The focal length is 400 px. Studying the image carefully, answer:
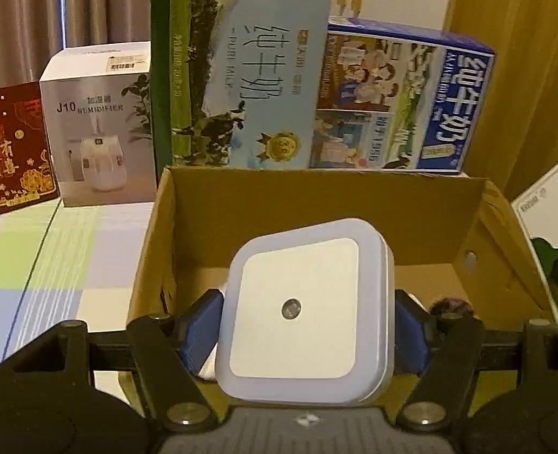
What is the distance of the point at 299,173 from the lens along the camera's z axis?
0.371 meters

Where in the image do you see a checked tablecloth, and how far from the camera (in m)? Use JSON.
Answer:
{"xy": [47, 257], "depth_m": 0.425}

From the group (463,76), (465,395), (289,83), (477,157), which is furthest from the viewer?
(477,157)

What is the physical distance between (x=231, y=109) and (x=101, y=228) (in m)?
0.220

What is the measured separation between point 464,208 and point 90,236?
0.443 metres

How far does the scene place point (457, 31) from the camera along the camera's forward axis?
22.94 inches

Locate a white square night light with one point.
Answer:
(308, 315)

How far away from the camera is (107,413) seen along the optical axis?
2.32 inches

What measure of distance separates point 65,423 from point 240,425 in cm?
3.0

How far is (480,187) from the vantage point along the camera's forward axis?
15.59 inches

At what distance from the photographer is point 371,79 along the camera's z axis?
519 mm

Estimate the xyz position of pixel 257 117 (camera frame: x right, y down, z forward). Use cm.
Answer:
(-2.8, -13.4, 48.2)

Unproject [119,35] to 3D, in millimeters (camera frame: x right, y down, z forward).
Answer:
(-555, -634, 1186)

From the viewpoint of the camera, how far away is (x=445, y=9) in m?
0.569

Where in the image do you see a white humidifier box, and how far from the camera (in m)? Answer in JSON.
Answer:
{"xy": [98, 139], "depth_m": 0.446}

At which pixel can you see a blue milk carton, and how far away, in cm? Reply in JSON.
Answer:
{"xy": [404, 105], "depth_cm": 55.1}

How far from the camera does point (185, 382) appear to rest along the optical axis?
7.3cm

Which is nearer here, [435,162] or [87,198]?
[87,198]

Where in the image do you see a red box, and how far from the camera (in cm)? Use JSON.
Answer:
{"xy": [12, 149], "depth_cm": 42.5}

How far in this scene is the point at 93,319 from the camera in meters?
0.374

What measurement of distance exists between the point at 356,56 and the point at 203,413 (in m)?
0.515

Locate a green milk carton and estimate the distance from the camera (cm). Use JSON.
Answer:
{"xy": [237, 78], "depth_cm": 44.1}

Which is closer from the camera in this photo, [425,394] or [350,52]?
[425,394]
